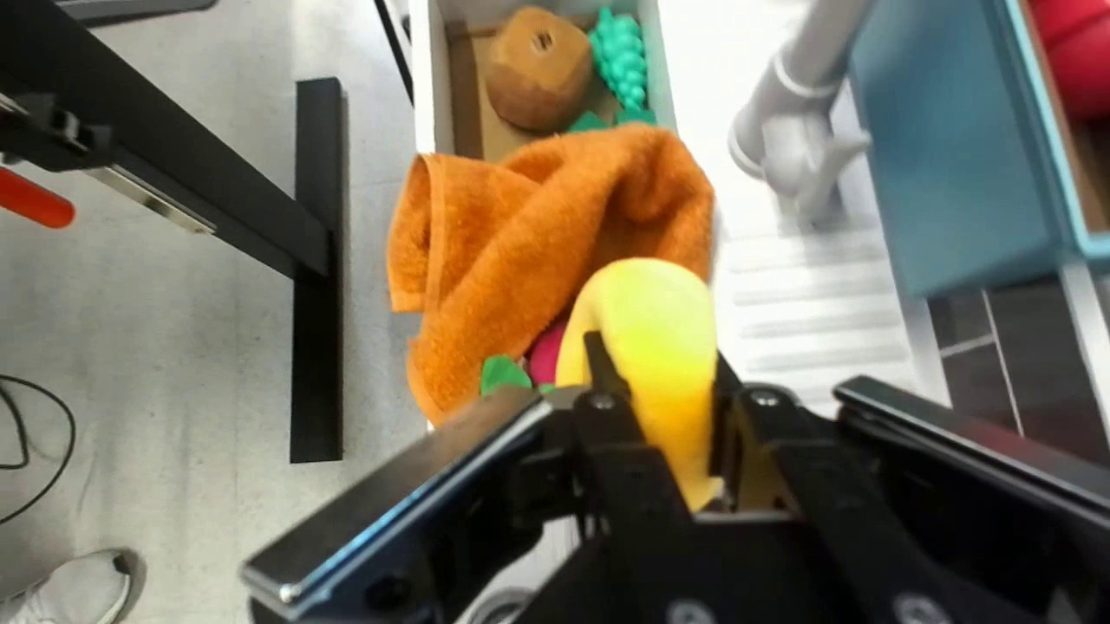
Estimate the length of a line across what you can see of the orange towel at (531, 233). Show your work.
Real size: about 18.9 cm
Endpoints: (393, 309), (686, 149)
Apparent size = sqrt((686 - 393)^2 + (309 - 149)^2) = 334 px
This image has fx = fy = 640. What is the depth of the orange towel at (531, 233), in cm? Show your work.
Depth = focal length * real size / apparent size = 640 * 18.9 / 334 = 36.2 cm
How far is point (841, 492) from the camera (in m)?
0.093
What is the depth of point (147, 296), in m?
1.118
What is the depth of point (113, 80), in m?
0.526
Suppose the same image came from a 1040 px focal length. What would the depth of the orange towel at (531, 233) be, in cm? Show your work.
Depth = focal length * real size / apparent size = 1040 * 18.9 / 334 = 58.9 cm
